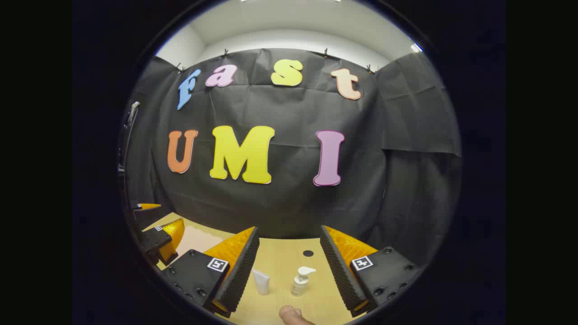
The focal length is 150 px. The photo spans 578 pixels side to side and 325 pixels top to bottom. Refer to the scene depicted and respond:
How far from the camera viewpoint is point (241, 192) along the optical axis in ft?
2.157

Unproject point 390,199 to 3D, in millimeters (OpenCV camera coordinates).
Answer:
(625, 244, 701)

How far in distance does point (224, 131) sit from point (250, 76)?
1.341 feet

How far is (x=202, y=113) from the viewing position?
639 millimetres

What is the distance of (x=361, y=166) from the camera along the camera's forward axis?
738mm

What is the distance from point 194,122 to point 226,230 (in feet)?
2.385

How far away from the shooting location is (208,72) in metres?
0.627

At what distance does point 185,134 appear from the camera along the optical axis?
2.047 ft

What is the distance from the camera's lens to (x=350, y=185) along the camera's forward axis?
72.6cm

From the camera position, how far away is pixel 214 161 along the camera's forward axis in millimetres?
644

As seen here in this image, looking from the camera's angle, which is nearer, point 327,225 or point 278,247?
point 278,247

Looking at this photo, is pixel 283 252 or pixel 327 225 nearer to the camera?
pixel 283 252

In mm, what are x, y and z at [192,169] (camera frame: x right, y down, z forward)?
(-537, 31, 637)

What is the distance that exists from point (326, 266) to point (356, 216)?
394 mm

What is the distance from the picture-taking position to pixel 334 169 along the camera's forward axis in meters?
0.685

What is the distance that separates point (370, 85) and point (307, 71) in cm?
46.8

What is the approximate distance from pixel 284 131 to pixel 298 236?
65.7 centimetres

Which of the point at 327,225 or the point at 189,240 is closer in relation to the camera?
the point at 189,240

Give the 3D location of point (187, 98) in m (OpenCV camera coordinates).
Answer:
(-0.662, -0.482, 0.623)

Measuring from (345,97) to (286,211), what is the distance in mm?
803

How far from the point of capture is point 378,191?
0.747 metres
